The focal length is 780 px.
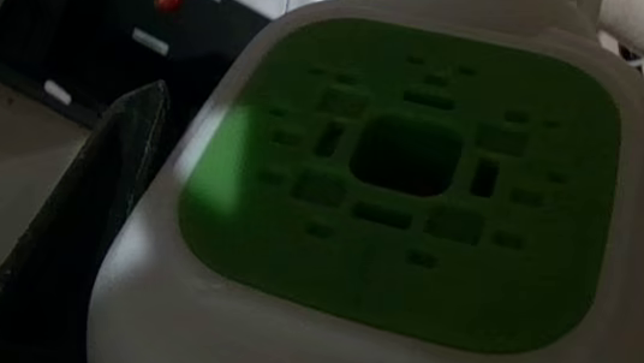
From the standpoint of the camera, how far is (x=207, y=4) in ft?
2.349

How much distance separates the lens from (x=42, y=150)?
365mm

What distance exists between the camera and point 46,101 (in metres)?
0.432

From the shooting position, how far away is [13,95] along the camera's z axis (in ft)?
1.398
